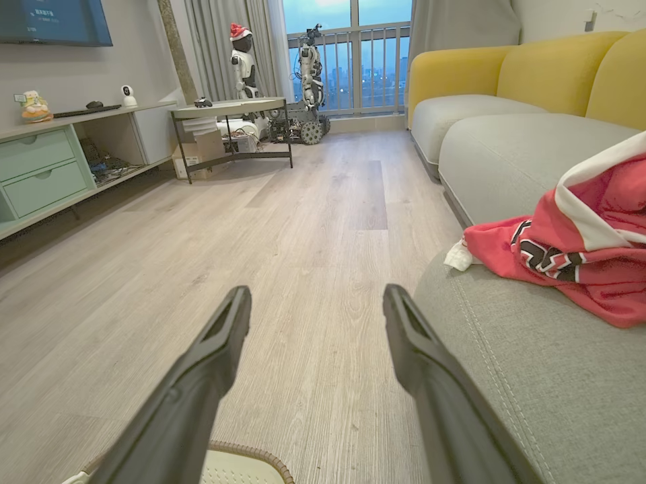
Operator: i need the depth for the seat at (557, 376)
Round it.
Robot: 11 inches
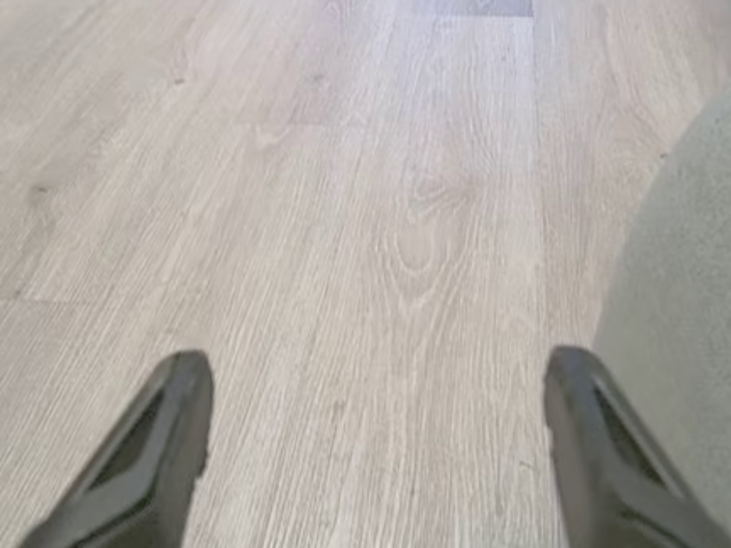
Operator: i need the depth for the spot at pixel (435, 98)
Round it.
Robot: 38 inches
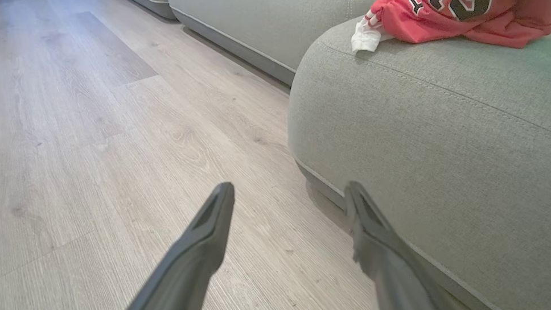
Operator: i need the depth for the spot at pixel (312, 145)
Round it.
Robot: 19 inches
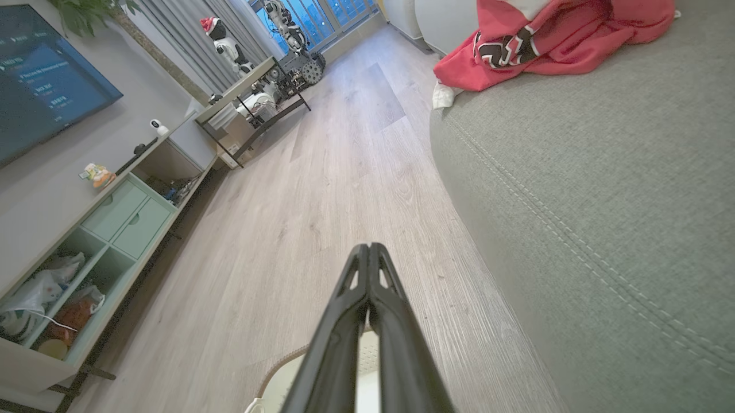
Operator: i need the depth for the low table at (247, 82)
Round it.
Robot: 81 inches
